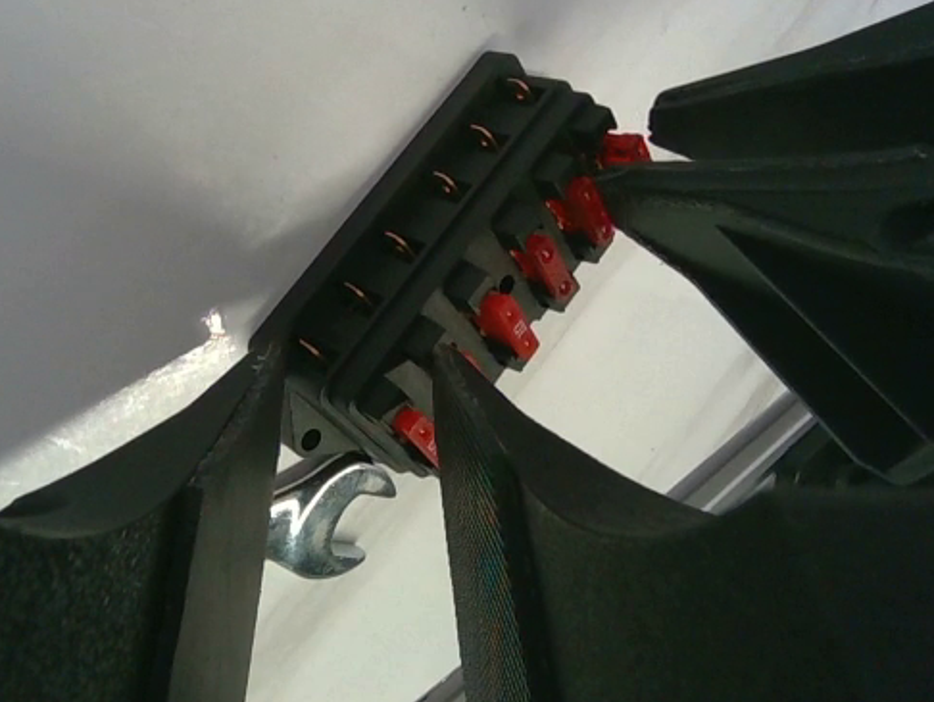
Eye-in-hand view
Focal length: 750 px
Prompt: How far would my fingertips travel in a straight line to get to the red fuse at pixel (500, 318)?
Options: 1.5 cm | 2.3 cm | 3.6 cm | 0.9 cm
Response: 3.6 cm

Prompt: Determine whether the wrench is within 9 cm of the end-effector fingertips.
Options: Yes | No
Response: Yes

